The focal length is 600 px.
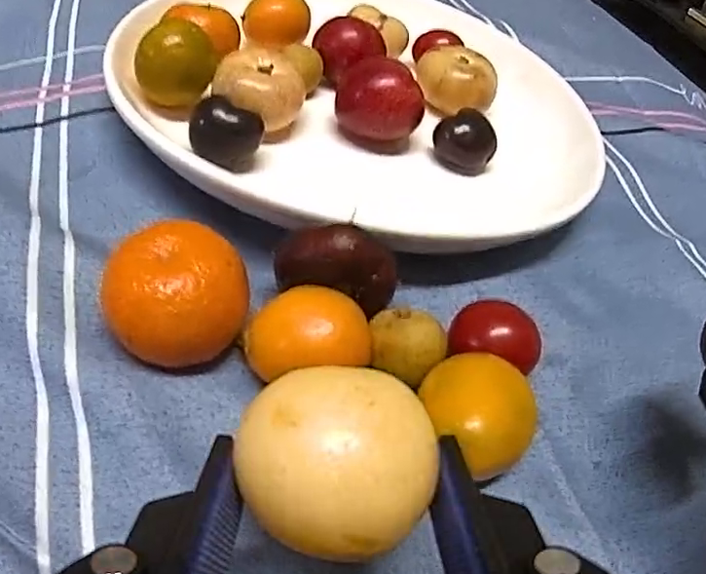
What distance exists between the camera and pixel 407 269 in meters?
0.233

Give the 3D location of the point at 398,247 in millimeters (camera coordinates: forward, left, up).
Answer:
(217, -17, 15)

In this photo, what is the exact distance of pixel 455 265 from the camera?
240mm

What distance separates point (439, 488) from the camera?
10.4cm

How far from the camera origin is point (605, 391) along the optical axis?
215mm

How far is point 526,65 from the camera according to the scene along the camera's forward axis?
0.345 meters

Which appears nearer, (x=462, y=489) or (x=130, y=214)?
(x=462, y=489)

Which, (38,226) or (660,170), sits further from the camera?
(660,170)

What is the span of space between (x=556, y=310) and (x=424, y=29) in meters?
0.223

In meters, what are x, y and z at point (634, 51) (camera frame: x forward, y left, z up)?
(0.480, -0.262, 0.218)

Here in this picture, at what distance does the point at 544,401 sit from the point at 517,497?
0.043 m

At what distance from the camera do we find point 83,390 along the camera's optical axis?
0.553 feet

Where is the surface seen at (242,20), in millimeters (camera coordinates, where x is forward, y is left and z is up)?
(313, 61, 151)

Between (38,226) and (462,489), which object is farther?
(38,226)

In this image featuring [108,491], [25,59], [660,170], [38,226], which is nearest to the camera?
[108,491]

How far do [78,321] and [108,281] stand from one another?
0.089ft

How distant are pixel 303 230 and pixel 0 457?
0.119 meters

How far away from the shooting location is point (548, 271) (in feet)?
0.828

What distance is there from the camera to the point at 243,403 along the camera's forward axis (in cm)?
18.1

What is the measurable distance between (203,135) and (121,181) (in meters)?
0.041

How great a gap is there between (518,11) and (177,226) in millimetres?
410

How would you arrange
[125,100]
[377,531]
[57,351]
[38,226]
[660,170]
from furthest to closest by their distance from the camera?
[660,170]
[125,100]
[38,226]
[57,351]
[377,531]

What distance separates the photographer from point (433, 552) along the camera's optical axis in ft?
0.528
